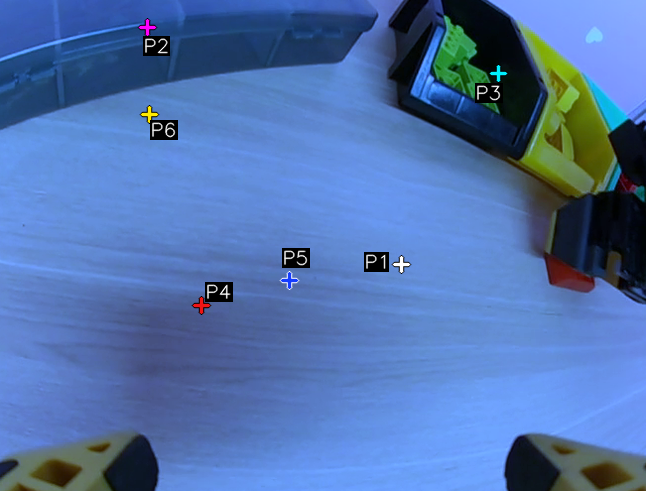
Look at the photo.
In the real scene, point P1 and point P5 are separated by 3.0 inches, point to point.
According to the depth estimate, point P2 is 7.3 inches from the camera.
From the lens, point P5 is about 8.7 inches away.
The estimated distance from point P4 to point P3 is 13.8 inches.
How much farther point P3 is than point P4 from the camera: 6.6 inches.
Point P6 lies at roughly 9.0 inches from the camera.
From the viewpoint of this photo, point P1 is 10.1 inches away.
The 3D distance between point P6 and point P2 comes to 2.3 inches.
